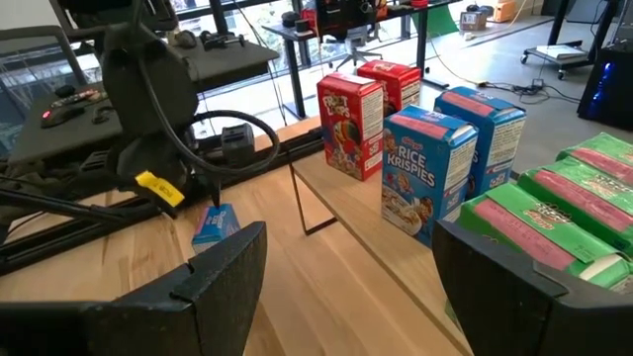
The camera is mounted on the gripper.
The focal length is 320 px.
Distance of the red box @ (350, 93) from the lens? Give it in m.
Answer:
It's about 0.364 metres away.
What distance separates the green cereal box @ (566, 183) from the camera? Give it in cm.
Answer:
19.4 centimetres.
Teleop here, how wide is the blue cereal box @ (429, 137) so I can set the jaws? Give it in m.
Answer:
About 0.077 metres, judging by the image.
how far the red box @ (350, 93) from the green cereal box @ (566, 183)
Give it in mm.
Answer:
It comes to 229 millimetres.
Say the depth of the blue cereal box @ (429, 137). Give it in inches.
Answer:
That's 10.4 inches.
